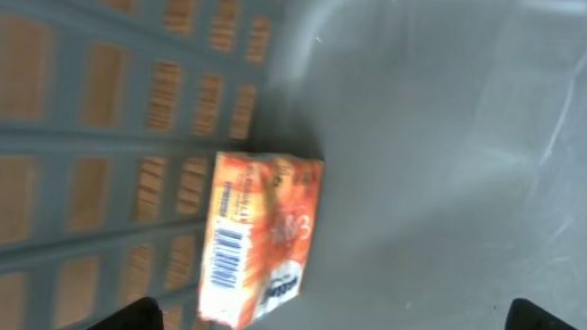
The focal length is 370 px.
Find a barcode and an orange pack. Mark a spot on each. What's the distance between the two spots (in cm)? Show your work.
Barcode: at (228, 249), depth ≈ 15.7 cm
Orange pack: at (266, 186), depth ≈ 15.8 cm
Gap across the image ≈ 3.1 cm
Depth gap = 15.8 - 15.7 = 0.1 cm
Straight-line distance = √(gap across the image² + depth gap²) = √(3.1² + 0.1²) = 3.1 cm
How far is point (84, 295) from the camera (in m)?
0.135
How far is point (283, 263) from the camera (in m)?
0.182
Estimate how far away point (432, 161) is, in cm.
17.5
